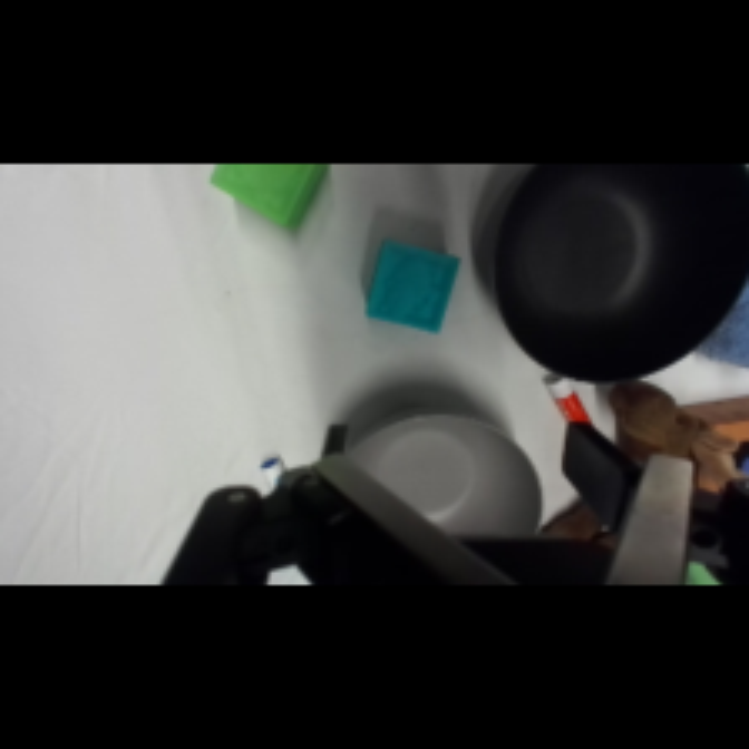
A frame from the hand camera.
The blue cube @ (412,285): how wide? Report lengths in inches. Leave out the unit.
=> 2.1
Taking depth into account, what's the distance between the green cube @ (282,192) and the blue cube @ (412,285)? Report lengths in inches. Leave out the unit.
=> 4.3
